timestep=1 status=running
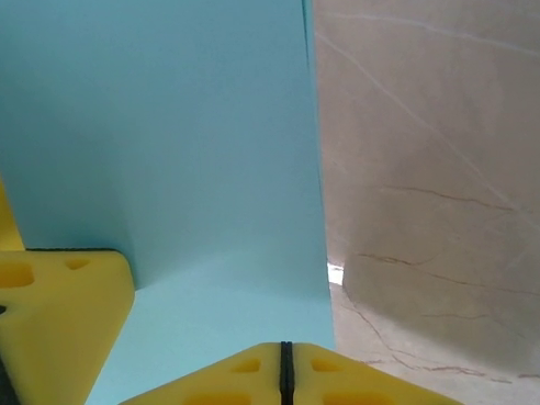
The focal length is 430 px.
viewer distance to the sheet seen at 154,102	3.8 inches
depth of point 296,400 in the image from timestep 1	2.6 inches
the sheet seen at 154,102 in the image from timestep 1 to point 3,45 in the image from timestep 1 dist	1.4 inches
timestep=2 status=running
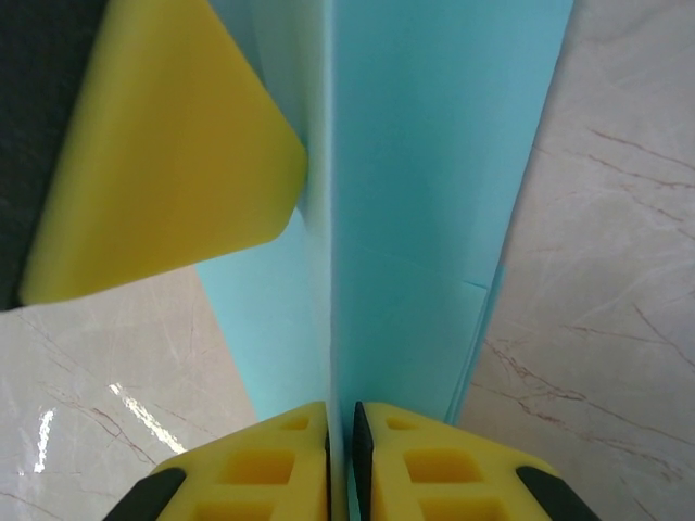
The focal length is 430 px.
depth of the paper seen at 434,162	3.4 inches
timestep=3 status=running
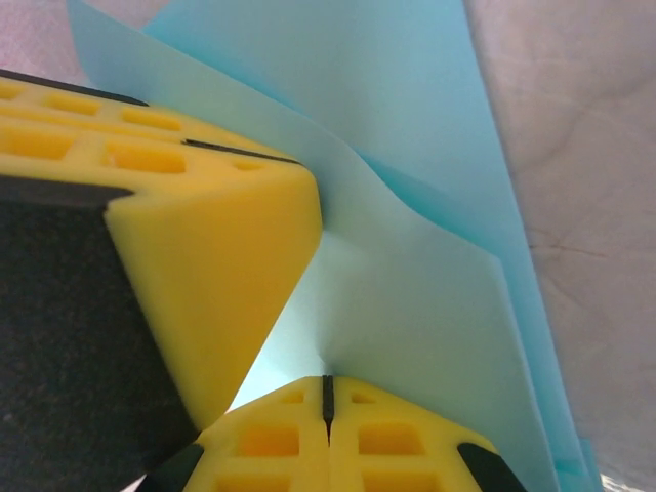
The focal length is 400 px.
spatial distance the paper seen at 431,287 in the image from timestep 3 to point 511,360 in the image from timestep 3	0.7 inches
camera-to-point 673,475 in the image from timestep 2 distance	2.8 inches
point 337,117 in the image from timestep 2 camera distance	3.7 inches
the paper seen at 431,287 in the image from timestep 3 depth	2.7 inches
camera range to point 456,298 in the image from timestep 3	2.6 inches
